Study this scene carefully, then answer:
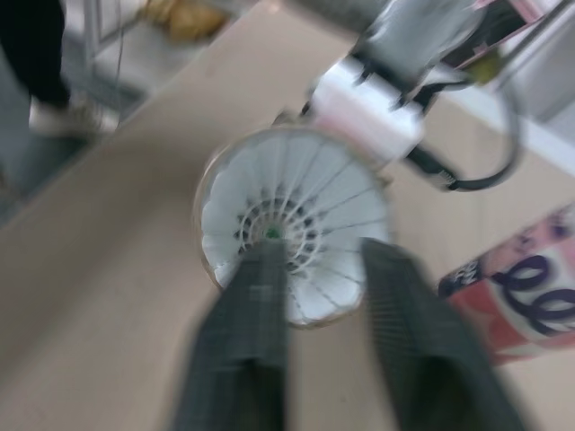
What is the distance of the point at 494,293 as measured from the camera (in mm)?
206

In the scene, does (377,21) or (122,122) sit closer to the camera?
(377,21)

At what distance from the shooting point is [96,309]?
18.3 centimetres

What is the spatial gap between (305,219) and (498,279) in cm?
13.8

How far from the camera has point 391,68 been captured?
0.566ft

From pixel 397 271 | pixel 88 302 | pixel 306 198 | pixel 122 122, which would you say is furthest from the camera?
pixel 122 122

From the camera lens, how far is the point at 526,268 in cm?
18.9

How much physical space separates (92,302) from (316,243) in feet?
0.424

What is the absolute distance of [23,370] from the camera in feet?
0.519

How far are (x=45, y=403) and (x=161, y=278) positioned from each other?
7.7 cm

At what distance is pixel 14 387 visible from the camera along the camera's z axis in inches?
6.06

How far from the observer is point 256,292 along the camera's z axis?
2.71 inches

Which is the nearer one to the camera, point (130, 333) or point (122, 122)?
point (130, 333)

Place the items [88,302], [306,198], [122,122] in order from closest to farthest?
1. [306,198]
2. [88,302]
3. [122,122]

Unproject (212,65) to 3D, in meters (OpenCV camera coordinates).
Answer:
(-0.073, -0.143, 0.328)

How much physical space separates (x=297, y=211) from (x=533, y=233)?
141 millimetres

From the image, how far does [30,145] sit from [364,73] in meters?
1.116

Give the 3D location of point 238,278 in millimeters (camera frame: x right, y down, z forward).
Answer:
(-11, 13, 74)

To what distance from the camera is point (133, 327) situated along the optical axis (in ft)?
0.609

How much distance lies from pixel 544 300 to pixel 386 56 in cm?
15.2

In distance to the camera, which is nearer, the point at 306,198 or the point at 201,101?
the point at 306,198

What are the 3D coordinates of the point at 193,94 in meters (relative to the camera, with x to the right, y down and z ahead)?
(-0.082, -0.105, 0.298)

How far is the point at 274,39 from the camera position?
1.307 feet
